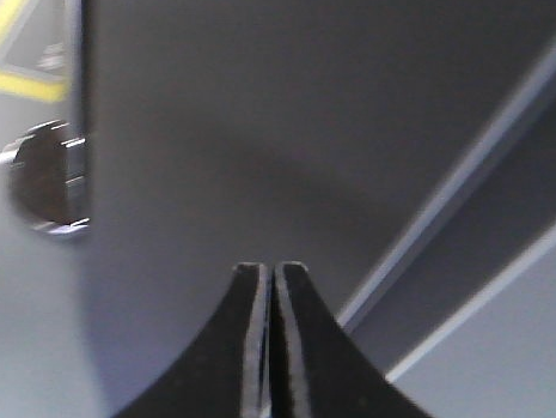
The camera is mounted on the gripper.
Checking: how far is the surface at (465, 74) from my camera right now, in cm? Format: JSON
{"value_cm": 21.7}
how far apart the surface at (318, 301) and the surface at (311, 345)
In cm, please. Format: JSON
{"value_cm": 1.6}
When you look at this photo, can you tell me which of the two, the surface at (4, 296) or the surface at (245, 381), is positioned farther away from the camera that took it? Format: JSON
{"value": "surface at (4, 296)"}
